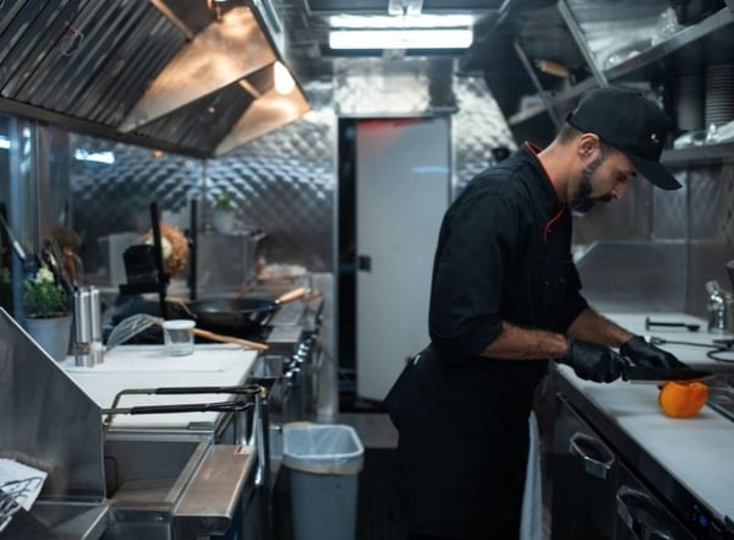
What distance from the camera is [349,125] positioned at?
15.6 ft

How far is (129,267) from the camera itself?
106 inches

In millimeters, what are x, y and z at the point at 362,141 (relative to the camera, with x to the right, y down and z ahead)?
(-29, -863, 4738)

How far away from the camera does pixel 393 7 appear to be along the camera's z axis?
2.67 meters

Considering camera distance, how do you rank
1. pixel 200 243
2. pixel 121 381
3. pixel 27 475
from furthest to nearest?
pixel 200 243 → pixel 121 381 → pixel 27 475

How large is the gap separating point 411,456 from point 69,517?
35.1 inches

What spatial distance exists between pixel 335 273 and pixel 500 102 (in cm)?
153

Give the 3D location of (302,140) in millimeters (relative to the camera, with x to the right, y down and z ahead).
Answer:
(-414, -835, 4539)

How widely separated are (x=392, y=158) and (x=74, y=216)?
7.87 ft

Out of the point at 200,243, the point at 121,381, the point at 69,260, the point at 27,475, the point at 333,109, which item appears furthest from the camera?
the point at 333,109

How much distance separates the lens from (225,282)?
3.83m

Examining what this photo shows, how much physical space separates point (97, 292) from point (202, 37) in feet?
3.95

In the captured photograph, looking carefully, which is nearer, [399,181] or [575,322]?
[575,322]

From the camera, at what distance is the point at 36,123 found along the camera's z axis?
2385 millimetres

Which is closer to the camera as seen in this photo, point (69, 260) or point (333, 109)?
point (69, 260)

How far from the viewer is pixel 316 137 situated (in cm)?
454

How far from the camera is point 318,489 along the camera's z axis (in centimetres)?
261

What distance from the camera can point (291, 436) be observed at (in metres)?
2.91

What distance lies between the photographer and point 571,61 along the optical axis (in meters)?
3.62

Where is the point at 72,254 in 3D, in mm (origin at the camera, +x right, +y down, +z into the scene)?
(-1068, -58, 2559)

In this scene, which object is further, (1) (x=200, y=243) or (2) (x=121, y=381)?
(1) (x=200, y=243)

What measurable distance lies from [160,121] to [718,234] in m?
2.47

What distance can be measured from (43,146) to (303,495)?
1560 millimetres
